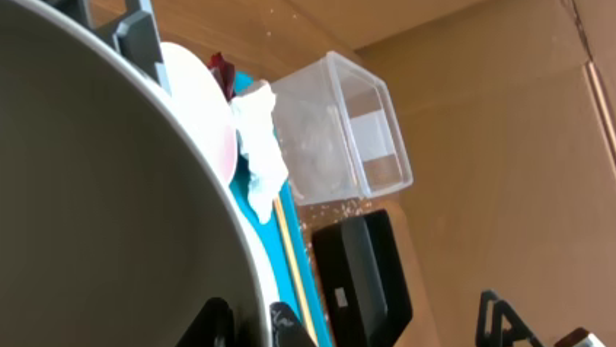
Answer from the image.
Work out how far the surface at 337,99 is from the camera's viewpoint.

about 22.3 in

Camera-to-surface at 503,8 range?

about 43.8 in

how far away is the surface at 532,29 from the camera in this shot

about 43.2 in

What's the camera's distance to the surface at 38,254?

about 4.5 in

How far back from the lens is the surface at 391,341?

about 28.9 in

